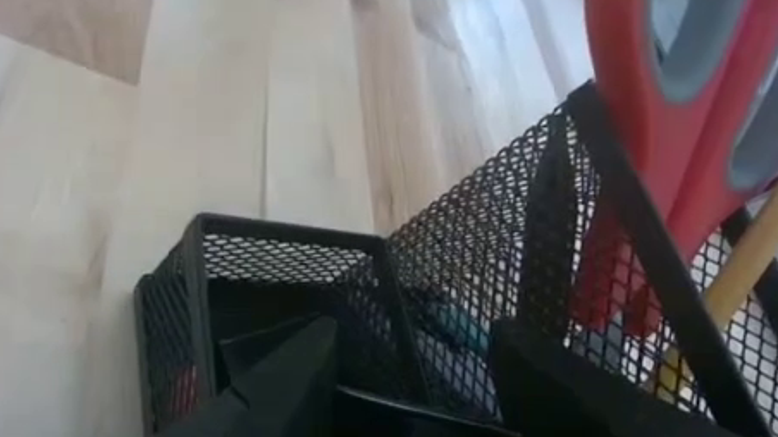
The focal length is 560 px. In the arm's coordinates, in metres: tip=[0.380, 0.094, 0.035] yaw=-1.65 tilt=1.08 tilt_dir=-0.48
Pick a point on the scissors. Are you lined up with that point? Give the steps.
Scissors: at (711, 107)
Spot straight below the gripper: (276, 407)
Error right in the picture ≈ 0.034 m
Error up in the picture ≈ 0.041 m
Picture right, in the arm's axes = (cos(yaw), sin(yaw)) = (cos(-1.65), sin(-1.65)) = (-0.079, -0.997)
Picture up, in the arm's axes = (-sin(yaw), cos(yaw)) = (0.997, -0.079)
Move = error right × picture right + error up × picture up = 0.034 × (-0.079, -0.997) + 0.041 × (0.997, -0.079) = (0.038, -0.037) m
Target = tip + move = (0.380, 0.094) + (0.038, -0.037) = (0.418, 0.057) m
Distance to move = √(0.038² + (-0.037)²) = 0.053 m
Lined up (within 0.02 m)? 0.053 ≥ 0.02, so no
